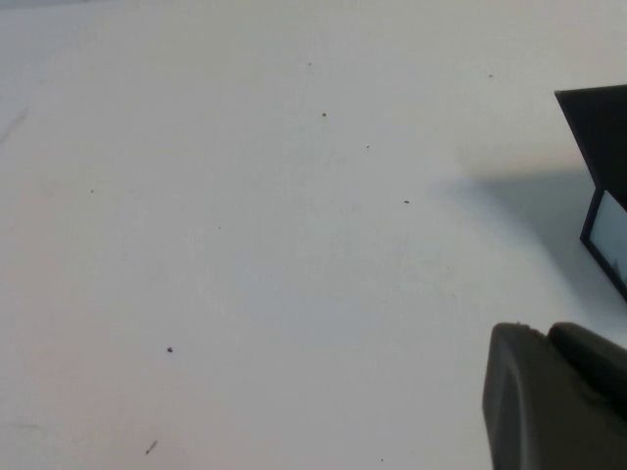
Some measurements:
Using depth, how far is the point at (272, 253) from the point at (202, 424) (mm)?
116 mm.

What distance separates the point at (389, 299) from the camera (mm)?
325 mm.

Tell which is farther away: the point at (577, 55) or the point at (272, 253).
The point at (577, 55).

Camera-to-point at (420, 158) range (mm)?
414 mm.

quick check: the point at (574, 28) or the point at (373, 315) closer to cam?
The point at (373, 315).

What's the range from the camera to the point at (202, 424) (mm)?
282 mm.

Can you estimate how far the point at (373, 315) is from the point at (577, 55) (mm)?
317 mm.

